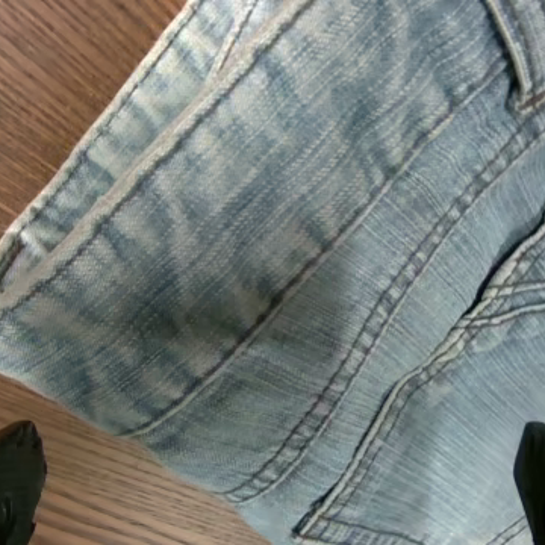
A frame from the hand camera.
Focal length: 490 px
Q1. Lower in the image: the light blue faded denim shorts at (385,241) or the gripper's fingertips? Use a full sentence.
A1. In the image, the gripper's fingertips appear lower than the light blue faded denim shorts at (385,241).

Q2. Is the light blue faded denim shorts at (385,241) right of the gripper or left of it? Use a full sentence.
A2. The light blue faded denim shorts at (385,241) lies to the gripper's right.

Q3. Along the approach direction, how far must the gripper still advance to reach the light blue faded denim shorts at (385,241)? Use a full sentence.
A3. Measured along the approach axis, the fingertips are short of the light blue faded denim shorts at (385,241) by 8.1 cm.

